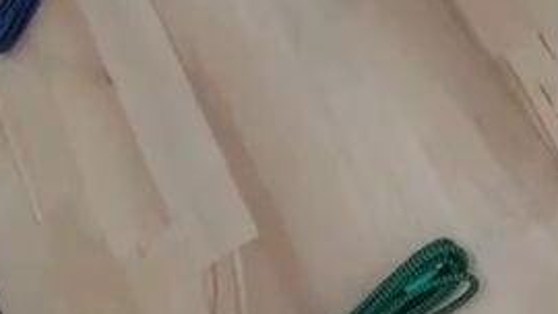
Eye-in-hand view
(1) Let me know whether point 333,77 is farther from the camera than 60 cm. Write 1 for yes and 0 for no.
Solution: 0
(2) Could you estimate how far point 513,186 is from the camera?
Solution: around 30.7 cm
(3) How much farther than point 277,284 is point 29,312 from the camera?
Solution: around 7.0 cm
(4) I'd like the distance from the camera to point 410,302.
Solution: around 30.4 cm
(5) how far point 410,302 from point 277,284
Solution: around 7.2 cm
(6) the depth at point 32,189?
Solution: around 43.2 cm
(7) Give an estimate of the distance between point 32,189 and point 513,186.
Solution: around 29.5 cm
